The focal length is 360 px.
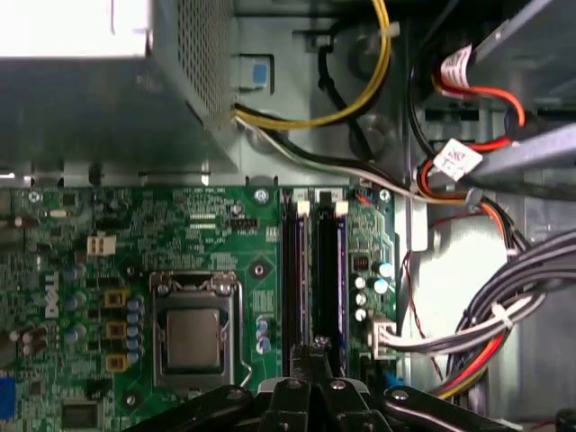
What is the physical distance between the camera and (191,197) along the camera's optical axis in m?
0.209

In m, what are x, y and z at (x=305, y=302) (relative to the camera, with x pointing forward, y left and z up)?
(0.202, -0.011, -0.046)

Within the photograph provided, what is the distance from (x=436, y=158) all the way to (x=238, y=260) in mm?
119

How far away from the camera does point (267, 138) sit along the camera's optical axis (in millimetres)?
200

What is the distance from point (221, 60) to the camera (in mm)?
155

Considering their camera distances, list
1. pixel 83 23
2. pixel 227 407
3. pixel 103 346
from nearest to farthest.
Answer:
pixel 83 23 → pixel 227 407 → pixel 103 346

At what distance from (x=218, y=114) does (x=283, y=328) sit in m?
0.123

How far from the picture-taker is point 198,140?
0.139 metres

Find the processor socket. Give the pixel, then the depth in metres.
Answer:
(194,338), 0.201 metres

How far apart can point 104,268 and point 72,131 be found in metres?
0.108

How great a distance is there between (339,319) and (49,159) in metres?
0.167

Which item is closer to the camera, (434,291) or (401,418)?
(401,418)

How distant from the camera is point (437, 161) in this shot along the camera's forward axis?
15.0 cm

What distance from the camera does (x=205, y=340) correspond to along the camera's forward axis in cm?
20.1

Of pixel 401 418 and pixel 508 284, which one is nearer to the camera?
pixel 401 418

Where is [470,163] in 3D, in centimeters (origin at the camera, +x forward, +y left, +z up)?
(13.5, -7.0, 2.2)

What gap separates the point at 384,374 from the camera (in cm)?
20.0

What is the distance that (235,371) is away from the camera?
0.205 m
